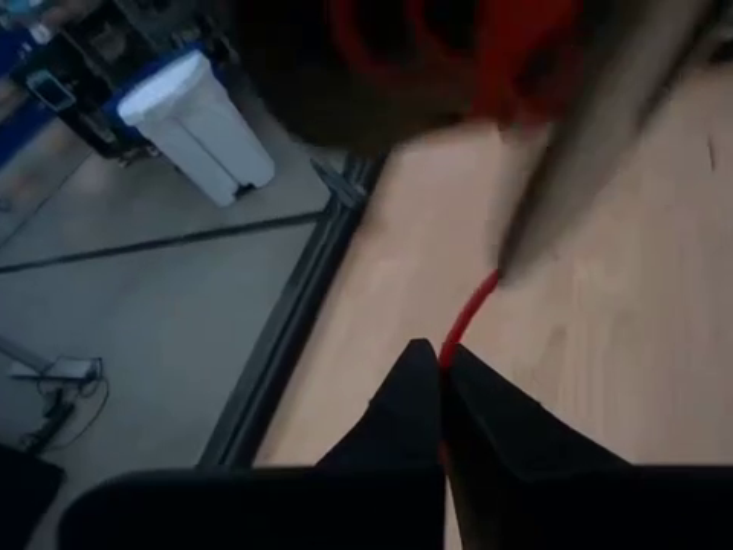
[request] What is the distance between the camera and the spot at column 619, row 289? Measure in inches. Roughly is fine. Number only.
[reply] 12
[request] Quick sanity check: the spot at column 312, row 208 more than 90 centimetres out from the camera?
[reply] yes
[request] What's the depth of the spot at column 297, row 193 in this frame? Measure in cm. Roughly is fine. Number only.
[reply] 229
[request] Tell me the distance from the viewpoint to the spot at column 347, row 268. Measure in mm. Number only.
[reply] 462
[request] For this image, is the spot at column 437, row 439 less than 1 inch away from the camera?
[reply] no
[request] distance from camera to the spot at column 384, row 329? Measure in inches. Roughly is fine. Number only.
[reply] 15
